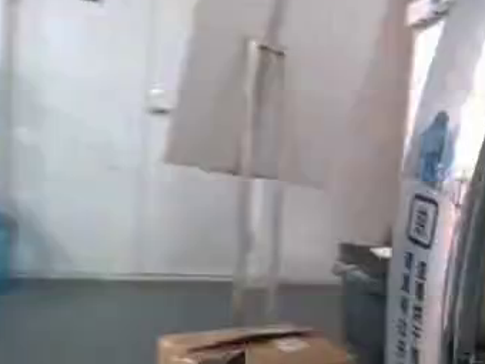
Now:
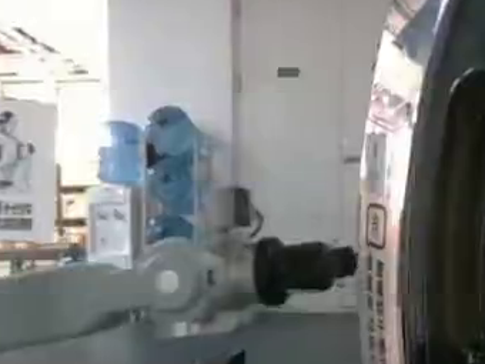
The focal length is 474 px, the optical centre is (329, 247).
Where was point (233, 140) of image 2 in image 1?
[2, 64]
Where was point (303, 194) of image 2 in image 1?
[96, 143]
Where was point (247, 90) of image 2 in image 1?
[26, 4]
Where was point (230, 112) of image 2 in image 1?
[0, 26]
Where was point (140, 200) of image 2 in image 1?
out of view
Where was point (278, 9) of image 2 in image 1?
out of view
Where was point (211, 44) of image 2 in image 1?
out of view
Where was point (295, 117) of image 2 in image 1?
[91, 50]
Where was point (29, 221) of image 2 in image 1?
out of view
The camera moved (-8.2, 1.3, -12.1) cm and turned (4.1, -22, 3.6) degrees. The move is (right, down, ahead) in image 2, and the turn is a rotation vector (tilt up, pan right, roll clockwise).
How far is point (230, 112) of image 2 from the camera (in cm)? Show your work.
In image 1: (0, 26)
Lens distortion: too large to triangulate
Depth ≈ 342.1 cm
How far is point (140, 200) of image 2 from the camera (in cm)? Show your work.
In image 1: out of view, so can't triangulate
Depth ≈ 306.4 cm
